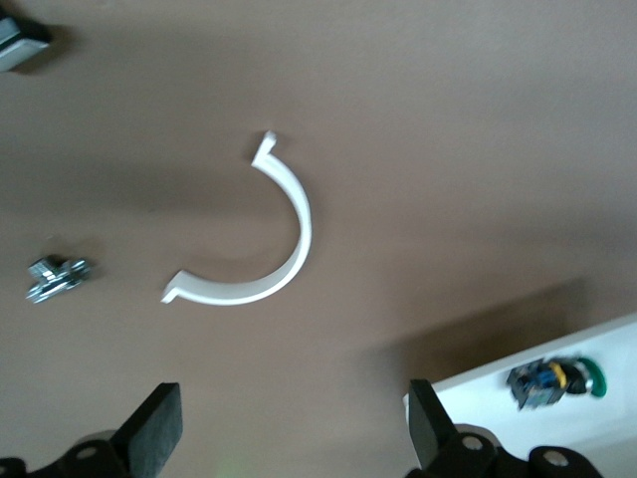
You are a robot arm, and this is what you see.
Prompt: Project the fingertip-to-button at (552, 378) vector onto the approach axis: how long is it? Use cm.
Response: 25 cm

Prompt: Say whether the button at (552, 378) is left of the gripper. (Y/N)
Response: N

